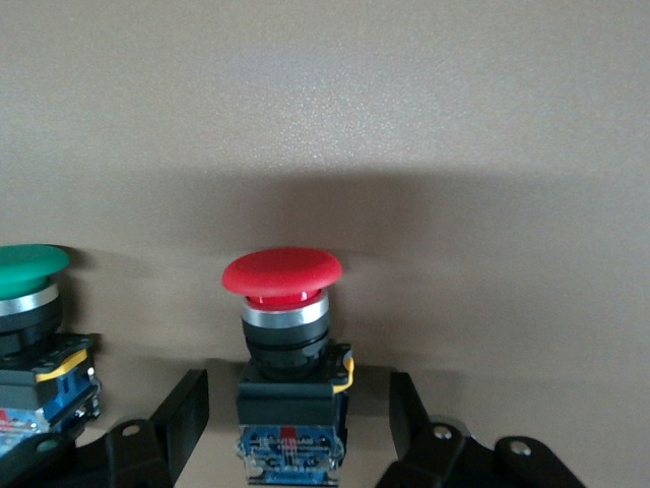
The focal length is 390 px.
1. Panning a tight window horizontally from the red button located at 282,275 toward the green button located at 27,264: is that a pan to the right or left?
left
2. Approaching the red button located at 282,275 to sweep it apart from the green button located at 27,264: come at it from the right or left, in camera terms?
left
